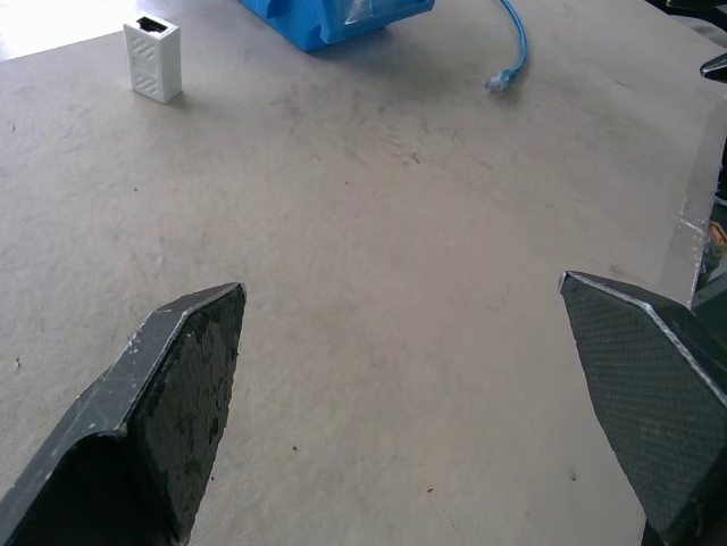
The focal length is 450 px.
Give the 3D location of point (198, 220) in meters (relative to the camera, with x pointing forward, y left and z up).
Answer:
(0.200, 0.074, 0.024)

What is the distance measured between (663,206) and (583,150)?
69mm

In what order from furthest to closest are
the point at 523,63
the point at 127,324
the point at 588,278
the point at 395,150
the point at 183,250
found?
the point at 523,63
the point at 395,150
the point at 183,250
the point at 127,324
the point at 588,278

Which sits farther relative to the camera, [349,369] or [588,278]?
[349,369]

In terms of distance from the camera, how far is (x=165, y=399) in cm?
6.4

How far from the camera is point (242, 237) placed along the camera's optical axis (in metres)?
0.201

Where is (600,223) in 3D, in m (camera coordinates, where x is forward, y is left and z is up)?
(0.286, -0.152, 0.032)

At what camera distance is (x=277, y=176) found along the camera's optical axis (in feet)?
0.756

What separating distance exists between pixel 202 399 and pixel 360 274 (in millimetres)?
135

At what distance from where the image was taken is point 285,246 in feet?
0.673

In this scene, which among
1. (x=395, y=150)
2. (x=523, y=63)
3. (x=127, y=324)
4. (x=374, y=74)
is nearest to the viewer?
(x=127, y=324)

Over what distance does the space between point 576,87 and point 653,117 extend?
0.078m

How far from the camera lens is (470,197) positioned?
0.871 ft

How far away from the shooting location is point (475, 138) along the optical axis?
304 millimetres

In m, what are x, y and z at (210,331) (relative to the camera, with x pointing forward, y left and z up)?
(0.081, 0.028, -0.010)

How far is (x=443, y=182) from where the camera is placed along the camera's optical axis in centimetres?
26.6

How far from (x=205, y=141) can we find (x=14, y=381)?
14.0 centimetres

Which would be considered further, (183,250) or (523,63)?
(523,63)

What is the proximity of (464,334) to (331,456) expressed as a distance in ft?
0.269

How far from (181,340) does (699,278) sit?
320 millimetres

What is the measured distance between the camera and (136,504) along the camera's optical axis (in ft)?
0.203

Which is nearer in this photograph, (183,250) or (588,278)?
(588,278)

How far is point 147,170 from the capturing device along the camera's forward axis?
0.208 m
